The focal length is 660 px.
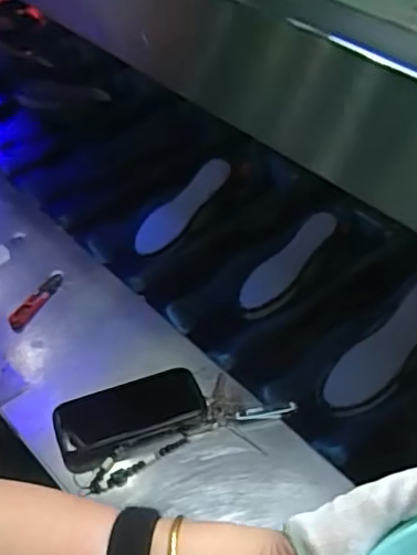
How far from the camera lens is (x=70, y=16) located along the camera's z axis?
0.652 meters

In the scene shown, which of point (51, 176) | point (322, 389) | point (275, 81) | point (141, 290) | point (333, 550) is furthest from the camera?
point (51, 176)

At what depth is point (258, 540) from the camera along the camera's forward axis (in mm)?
299

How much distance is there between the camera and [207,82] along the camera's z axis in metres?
0.543

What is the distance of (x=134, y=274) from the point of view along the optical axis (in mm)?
946

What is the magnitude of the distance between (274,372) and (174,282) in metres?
0.199

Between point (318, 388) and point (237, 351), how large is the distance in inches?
4.65

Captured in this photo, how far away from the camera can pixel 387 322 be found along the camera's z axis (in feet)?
2.653

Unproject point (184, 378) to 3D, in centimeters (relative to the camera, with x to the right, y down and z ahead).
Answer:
(-2.8, 11.8, 74.6)

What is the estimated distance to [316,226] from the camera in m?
0.934

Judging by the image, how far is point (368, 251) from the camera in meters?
0.960

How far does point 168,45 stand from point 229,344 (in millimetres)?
411

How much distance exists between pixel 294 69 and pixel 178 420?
0.379m

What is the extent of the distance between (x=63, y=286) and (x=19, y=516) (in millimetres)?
599

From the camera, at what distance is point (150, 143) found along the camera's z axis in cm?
119.3

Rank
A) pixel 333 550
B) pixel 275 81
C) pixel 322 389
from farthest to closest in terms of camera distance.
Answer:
pixel 322 389
pixel 275 81
pixel 333 550

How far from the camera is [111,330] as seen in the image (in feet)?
2.752

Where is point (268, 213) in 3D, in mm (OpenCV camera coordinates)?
(93, -92, 1076)

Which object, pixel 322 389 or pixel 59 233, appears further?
pixel 59 233

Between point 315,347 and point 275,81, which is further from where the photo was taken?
point 315,347

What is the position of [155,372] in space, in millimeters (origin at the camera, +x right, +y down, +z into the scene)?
(-62, 112, 756)

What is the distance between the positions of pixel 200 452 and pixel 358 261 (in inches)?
15.57

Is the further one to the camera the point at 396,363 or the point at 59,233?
the point at 59,233
